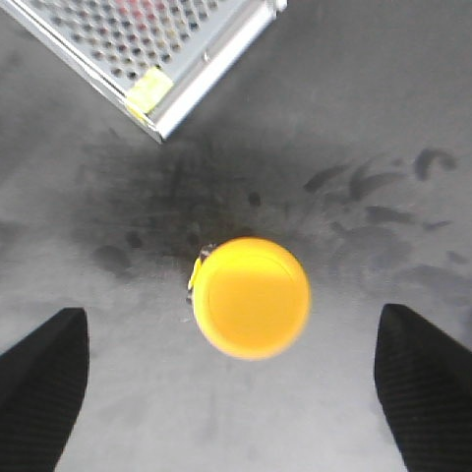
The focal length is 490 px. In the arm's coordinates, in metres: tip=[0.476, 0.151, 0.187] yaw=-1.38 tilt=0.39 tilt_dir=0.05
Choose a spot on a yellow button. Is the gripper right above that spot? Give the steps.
Yellow button: pixel (252, 290)
Where the gripper would land: (225, 315)
Gap right in the picture ~ 0.009 m
Gap up in the picture ~ 0.008 m
Picture right, in the arm's axes = (cos(yaw), sin(yaw)) = (cos(-1.38), sin(-1.38)) = (0.190, -0.982)
Picture up, in the arm's axes = (-sin(yaw), cos(yaw)) = (0.982, 0.190)
Move = gap right * picture right + gap up * picture up = 0.009 * (0.190, -0.982) + 0.008 * (0.982, 0.190) = (0.010, -0.007) m
Target = tip + move = (0.476, 0.151) + (0.010, -0.007) = (0.486, 0.144) m
Distance to move = sqrt(0.010**2 + (-0.007)**2) = 0.012 m
Lined up (within 0.02 m)? 0.012 < 0.02, so yes
